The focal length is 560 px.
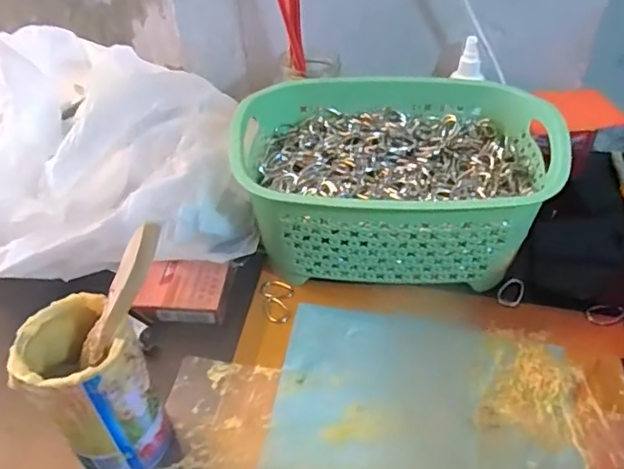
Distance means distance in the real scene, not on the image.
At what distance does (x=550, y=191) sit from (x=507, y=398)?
0.159 m

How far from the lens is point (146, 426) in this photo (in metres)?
0.360

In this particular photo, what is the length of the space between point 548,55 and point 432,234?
0.295 metres

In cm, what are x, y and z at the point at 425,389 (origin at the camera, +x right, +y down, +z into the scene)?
(8.6, 11.8, 42.1)

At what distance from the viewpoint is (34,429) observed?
41.7 centimetres

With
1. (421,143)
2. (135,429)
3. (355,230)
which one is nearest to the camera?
(135,429)

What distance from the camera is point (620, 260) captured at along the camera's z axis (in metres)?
0.631

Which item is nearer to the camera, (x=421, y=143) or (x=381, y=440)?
(x=381, y=440)

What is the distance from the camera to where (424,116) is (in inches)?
22.51

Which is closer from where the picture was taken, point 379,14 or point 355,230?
point 355,230

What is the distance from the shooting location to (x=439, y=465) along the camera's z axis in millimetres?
379

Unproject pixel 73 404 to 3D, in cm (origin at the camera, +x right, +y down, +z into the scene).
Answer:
(-13.6, 9.7, 31.4)

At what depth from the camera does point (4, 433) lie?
41.8 cm

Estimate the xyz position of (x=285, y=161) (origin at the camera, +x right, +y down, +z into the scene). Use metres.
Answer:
(-0.026, -0.070, 0.537)

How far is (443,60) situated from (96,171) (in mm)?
389

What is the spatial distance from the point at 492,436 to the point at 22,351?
31.6 cm

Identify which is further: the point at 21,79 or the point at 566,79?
the point at 566,79

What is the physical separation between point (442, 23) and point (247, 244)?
32.6 cm

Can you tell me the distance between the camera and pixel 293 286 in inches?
19.78

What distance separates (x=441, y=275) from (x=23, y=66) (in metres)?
0.408

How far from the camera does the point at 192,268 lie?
0.495m

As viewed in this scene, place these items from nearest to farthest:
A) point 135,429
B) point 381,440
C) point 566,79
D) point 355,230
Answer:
1. point 135,429
2. point 381,440
3. point 355,230
4. point 566,79

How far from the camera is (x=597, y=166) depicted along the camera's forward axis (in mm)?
652
